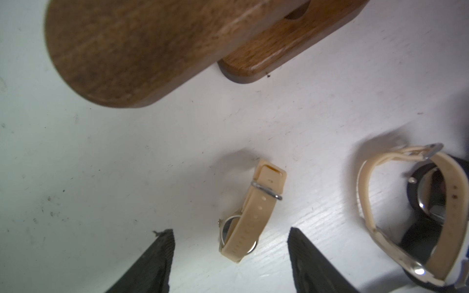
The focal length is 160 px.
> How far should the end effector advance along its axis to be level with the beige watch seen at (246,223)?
6 mm from the fingertips.
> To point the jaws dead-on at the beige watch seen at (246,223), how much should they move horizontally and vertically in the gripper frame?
Approximately 9 mm to the right and 3 mm up.
